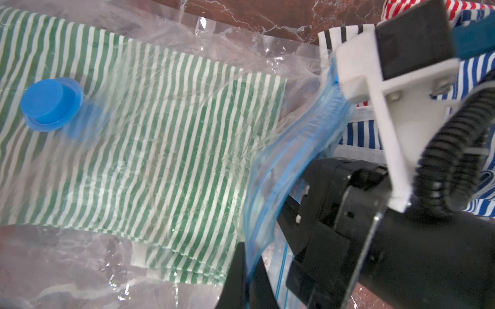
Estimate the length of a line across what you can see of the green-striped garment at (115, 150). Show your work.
True span ≈ 19.2 cm
Opposite edges: (94, 231), (144, 43)
Span in pixels = √((144 - 94)² + (231 - 43)²) = 195 px
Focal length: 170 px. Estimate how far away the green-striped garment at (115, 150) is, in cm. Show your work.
Depth = focal length × true span / span in pixels = 170 × 19.2 / 195 = 16.7 cm
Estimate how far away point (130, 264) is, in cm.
17.6
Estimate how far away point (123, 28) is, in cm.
18.8
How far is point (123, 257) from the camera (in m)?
0.176
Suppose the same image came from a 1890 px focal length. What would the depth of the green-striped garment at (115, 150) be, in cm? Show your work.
Depth = focal length × true span / span in pixels = 1890 × 19.2 / 195 = 186.1 cm
